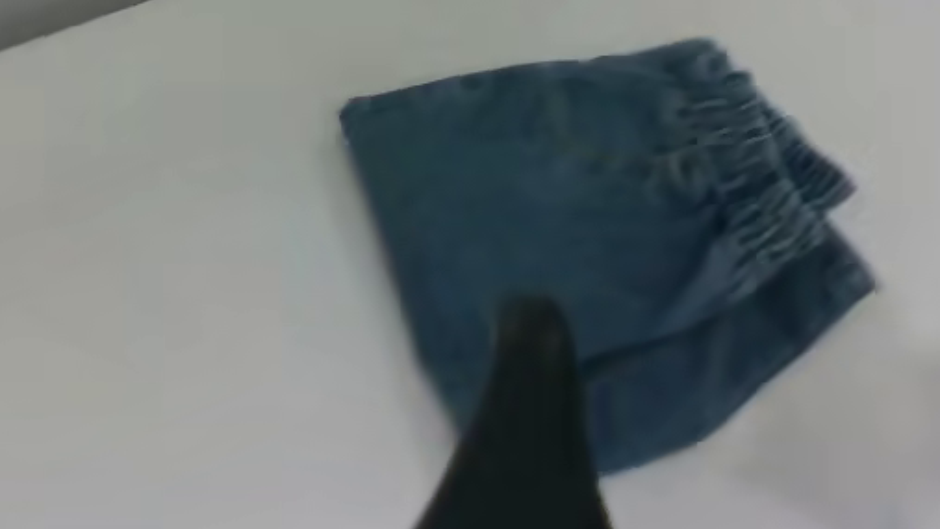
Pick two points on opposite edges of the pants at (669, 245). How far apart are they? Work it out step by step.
Physical size ≈ 25.2 cm
Edges: (400, 303), (832, 211)
Apparent size = √((832 - 400)² + (303 - 211)²) = 442 px
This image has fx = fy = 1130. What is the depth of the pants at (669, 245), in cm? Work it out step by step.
Depth = focal length · physical size / apparent size = 1130 · 25.2 / 442 = 64.4 cm
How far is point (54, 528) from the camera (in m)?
0.590
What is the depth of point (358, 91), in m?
0.733
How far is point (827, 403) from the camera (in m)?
0.646
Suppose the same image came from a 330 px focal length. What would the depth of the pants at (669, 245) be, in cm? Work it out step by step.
Depth = focal length · physical size / apparent size = 330 · 25.2 / 442 = 18.8 cm
